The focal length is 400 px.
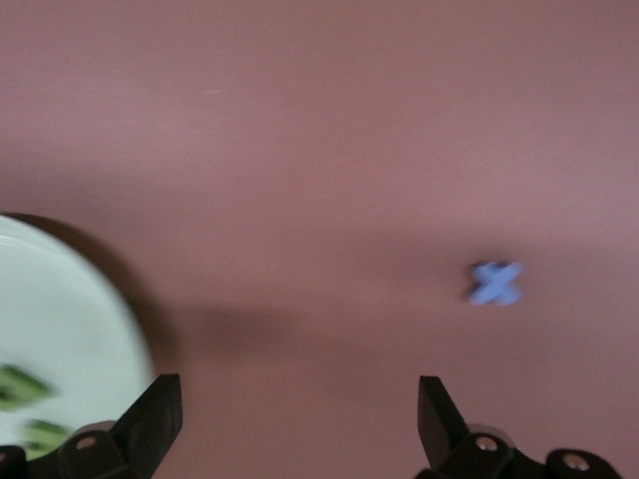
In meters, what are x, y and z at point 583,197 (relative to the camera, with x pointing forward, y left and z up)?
(0.236, -0.157, 0.025)

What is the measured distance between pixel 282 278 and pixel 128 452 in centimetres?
13.7

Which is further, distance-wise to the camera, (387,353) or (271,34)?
(387,353)

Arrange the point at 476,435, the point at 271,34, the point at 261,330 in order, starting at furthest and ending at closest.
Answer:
the point at 261,330 > the point at 271,34 > the point at 476,435

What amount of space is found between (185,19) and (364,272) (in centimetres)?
17.4

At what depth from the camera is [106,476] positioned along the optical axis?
0.278 feet

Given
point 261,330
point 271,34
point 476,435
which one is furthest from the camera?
point 261,330

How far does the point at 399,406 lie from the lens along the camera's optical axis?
9.90 inches

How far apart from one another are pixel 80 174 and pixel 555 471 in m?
0.255

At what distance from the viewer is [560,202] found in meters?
0.237

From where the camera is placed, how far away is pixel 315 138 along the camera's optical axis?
231mm

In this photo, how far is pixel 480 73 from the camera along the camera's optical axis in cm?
22.7

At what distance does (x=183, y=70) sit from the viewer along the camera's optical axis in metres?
0.225

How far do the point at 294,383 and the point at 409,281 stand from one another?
9.6 centimetres

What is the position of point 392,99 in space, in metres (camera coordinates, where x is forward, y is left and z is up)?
(0.228, -0.041, 0.079)

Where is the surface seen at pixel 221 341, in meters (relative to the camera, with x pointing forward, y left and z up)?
(0.245, 0.060, -0.062)

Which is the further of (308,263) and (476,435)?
(308,263)

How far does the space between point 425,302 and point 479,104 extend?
120 mm

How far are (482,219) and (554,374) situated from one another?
11.1cm

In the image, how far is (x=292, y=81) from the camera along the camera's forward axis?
8.92 inches

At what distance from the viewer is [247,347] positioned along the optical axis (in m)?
0.245

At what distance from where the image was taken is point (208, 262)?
239 mm

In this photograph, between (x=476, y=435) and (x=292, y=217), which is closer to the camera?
(x=476, y=435)
